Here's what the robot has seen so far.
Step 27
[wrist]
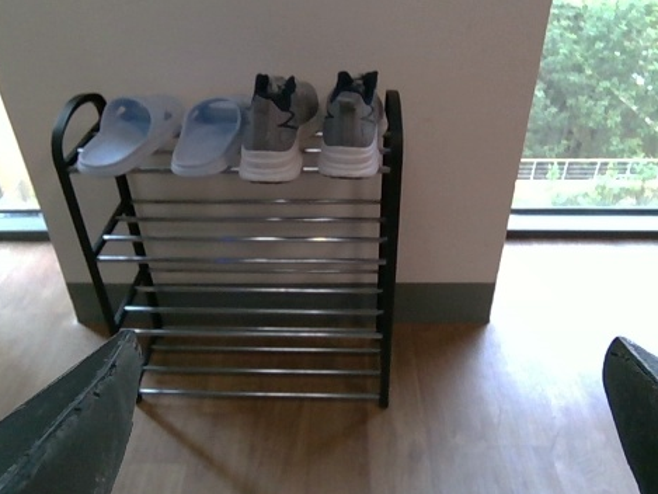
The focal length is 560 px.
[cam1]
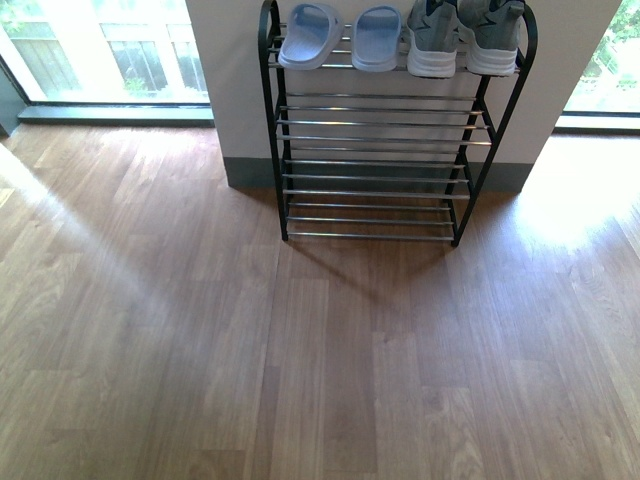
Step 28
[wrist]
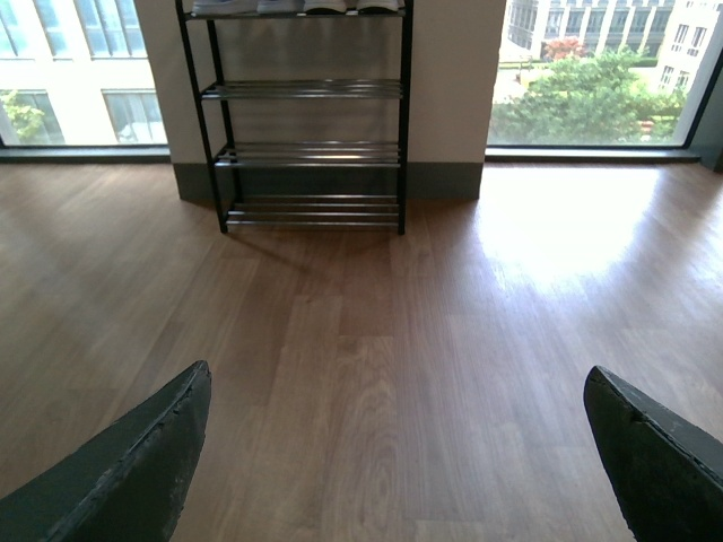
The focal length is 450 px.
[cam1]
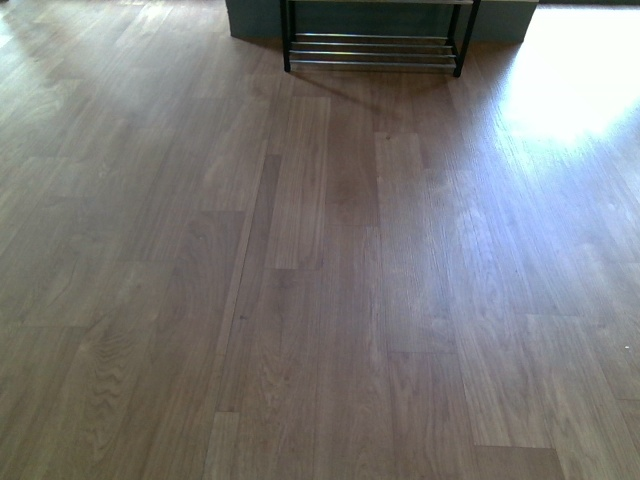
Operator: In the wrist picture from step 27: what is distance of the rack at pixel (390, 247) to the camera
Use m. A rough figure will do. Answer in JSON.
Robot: {"value_m": 0.9}
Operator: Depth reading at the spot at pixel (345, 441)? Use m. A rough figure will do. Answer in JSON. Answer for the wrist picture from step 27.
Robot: {"value_m": 1.0}
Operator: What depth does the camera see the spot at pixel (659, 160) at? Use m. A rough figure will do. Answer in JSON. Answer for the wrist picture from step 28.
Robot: {"value_m": 1.7}
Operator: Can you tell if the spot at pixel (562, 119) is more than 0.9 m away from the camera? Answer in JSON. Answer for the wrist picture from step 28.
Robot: {"value": true}
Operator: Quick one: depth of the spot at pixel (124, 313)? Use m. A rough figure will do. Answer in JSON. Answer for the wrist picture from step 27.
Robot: {"value_m": 1.1}
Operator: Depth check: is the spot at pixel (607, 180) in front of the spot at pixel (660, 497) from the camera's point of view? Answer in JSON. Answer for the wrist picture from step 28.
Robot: {"value": false}
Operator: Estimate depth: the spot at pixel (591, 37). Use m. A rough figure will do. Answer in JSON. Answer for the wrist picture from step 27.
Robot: {"value_m": 1.2}
